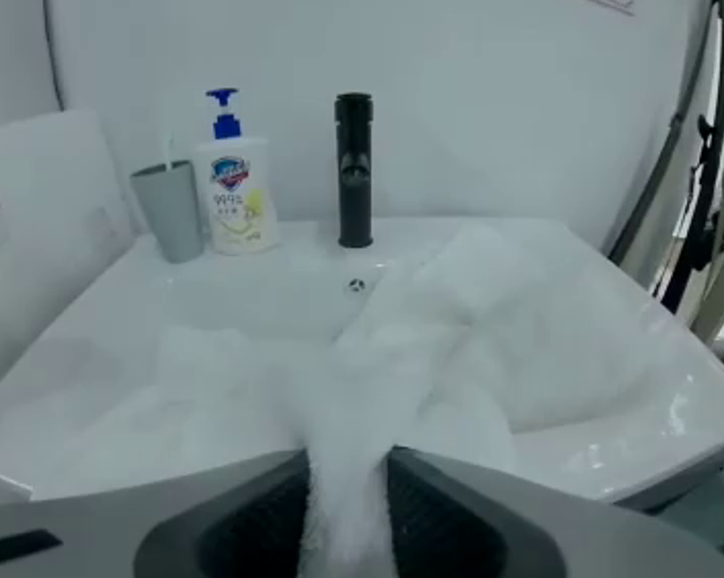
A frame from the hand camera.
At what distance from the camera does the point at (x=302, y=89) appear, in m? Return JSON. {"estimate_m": 0.384}
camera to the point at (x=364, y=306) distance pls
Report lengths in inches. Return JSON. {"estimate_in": 14.3}
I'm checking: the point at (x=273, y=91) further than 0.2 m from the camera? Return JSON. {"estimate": true}
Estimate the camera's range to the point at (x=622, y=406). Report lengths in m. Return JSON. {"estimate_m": 0.187}
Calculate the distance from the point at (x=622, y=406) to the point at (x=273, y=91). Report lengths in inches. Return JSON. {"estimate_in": 20.9}
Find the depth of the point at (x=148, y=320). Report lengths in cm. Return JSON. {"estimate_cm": 28.9}
